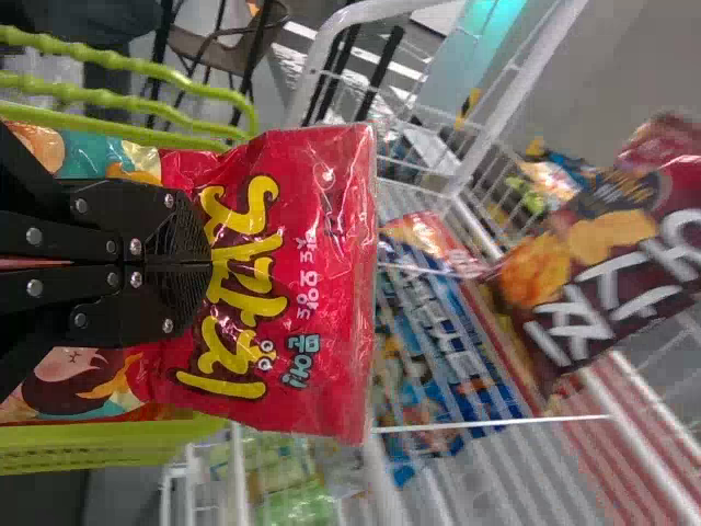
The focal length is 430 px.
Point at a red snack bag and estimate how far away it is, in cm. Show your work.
Pixel: (274, 356)
Edges: (244, 422), (275, 132)
Apparent size = sqrt((275 - 244)^2 + (422 - 132)^2) = 292 px
Actual size: about 11.6 cm
Depth = focal length * actual size / apparent size = 430 * 11.6 / 292 = 17.1 cm
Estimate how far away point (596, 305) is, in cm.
32.6
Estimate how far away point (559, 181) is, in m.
1.45
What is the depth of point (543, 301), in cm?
35.0
